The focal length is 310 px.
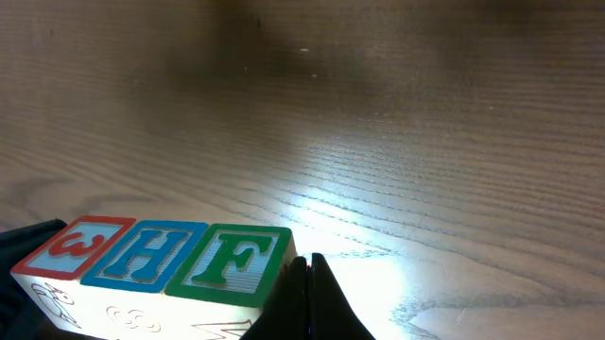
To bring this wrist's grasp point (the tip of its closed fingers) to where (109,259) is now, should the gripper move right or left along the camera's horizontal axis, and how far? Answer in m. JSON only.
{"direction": "left", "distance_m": 0.063}

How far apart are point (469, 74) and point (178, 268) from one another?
0.580ft

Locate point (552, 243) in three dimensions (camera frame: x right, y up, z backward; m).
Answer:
(0.146, -0.043, -0.175)

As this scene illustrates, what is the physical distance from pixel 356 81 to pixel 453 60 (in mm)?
56

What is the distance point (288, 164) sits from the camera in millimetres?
218

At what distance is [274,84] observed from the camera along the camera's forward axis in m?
0.210

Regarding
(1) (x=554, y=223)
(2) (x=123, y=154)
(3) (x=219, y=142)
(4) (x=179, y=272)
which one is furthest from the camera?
(2) (x=123, y=154)

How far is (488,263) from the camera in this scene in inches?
7.41

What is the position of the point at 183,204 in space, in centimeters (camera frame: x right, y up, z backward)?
(-9.6, -3.0, -25.5)

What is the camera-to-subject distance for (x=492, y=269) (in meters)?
0.188

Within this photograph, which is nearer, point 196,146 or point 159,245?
point 159,245

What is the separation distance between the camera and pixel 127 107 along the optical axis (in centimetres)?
25.5

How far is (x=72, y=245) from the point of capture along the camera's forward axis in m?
0.109

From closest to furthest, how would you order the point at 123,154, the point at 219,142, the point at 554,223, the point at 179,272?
the point at 179,272 < the point at 554,223 < the point at 219,142 < the point at 123,154

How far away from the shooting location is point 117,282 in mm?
91

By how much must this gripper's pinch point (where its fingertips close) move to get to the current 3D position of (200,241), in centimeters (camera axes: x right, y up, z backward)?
(-3.3, 1.1, -0.7)

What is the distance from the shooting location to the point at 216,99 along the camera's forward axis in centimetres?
22.7

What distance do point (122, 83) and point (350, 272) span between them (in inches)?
9.26

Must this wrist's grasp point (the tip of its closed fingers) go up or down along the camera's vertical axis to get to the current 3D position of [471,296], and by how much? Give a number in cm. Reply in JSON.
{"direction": "down", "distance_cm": 4.7}

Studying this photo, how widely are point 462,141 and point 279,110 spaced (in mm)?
117

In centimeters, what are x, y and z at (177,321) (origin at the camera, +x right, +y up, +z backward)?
(-3.6, -4.5, -9.0)

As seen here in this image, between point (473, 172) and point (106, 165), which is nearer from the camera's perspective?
point (473, 172)

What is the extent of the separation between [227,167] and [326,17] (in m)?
0.126

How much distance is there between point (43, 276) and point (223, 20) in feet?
0.599

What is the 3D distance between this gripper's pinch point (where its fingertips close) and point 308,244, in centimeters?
13.2

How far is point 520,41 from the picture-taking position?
0.533 feet

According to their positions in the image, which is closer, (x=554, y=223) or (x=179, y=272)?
(x=179, y=272)
